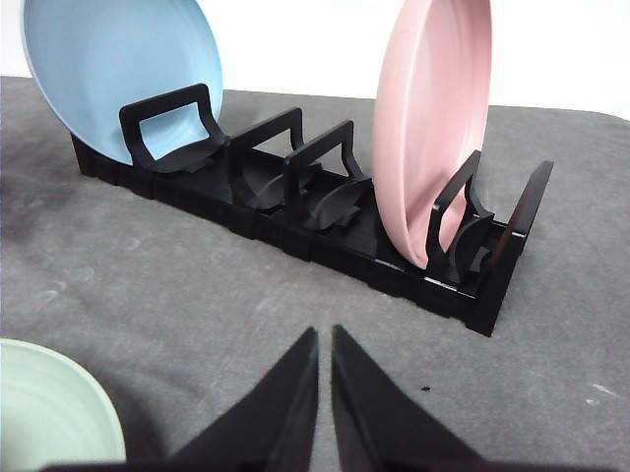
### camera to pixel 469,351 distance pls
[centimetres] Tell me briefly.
The depth of pixel 469,351 is 27.4 cm.

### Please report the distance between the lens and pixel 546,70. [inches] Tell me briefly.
Measured from the camera, pixel 546,70 is 25.4 in away.

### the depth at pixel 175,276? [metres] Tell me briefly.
The z-distance from the camera to pixel 175,276 is 0.317 m.

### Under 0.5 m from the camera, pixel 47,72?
yes

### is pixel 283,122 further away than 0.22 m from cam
yes

